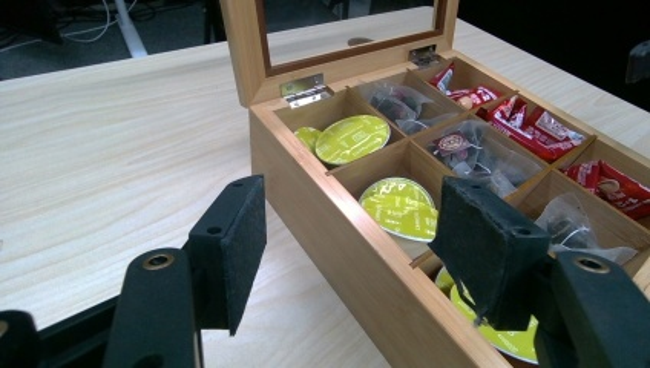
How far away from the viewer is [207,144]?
30.5cm

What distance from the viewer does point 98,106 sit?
32.5 cm

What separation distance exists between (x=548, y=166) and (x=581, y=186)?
30mm

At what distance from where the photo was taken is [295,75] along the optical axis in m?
0.243

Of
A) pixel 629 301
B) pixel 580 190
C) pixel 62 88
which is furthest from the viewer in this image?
pixel 62 88

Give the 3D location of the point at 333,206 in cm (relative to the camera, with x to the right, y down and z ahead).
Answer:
(0.5, 1.2, 18.1)

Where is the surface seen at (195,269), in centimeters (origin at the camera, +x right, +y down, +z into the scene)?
(-2.8, 1.9, 7.3)

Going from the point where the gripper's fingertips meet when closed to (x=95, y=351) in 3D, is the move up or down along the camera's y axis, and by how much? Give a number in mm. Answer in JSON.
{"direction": "down", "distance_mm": 23}

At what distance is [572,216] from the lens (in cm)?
21.3

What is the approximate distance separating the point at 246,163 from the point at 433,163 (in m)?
0.161

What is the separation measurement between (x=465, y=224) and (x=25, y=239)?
276 millimetres

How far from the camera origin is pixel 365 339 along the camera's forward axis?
20.5cm

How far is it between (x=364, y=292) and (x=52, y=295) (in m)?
0.188

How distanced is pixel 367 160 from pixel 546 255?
0.143 meters

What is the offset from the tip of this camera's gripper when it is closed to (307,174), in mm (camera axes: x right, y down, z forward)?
(-20, -13, 81)

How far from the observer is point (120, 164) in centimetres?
27.7

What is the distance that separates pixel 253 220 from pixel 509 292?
0.065 m

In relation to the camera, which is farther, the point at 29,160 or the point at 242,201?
the point at 29,160

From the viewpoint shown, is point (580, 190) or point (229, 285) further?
point (580, 190)

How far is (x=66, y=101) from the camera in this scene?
32.4 cm

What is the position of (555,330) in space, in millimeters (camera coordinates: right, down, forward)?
(46, 29, 66)

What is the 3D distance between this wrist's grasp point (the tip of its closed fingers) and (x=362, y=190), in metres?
0.111

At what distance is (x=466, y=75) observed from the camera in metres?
0.319

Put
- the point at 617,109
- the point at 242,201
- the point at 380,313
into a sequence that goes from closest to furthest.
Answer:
the point at 242,201, the point at 380,313, the point at 617,109

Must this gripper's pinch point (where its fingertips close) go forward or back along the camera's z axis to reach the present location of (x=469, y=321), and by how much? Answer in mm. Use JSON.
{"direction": "forward", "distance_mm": 30}

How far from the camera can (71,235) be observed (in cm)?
22.9
